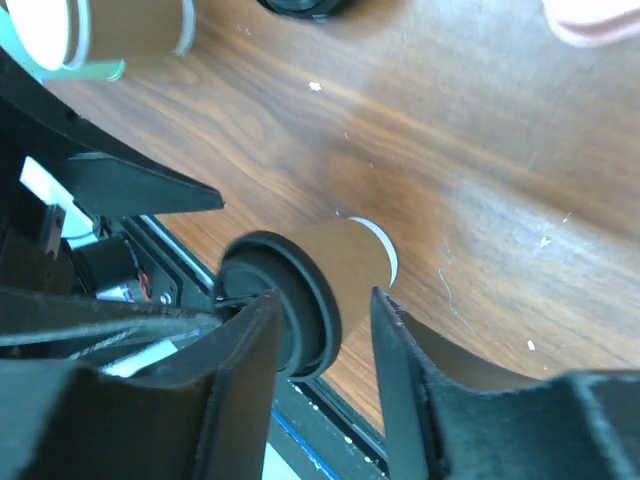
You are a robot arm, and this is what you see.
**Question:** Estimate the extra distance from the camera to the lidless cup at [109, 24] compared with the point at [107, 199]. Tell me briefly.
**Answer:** Just about 5.6 cm.

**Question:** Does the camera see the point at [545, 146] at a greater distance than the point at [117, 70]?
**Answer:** no

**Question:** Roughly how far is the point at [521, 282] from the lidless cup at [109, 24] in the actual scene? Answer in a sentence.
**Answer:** It's about 31.2 cm.

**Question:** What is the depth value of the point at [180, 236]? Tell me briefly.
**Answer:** Looks like 43.8 cm.

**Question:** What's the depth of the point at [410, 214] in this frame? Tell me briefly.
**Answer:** About 25.3 cm from the camera.

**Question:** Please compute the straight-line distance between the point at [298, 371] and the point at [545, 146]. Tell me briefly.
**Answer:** roughly 17.1 cm

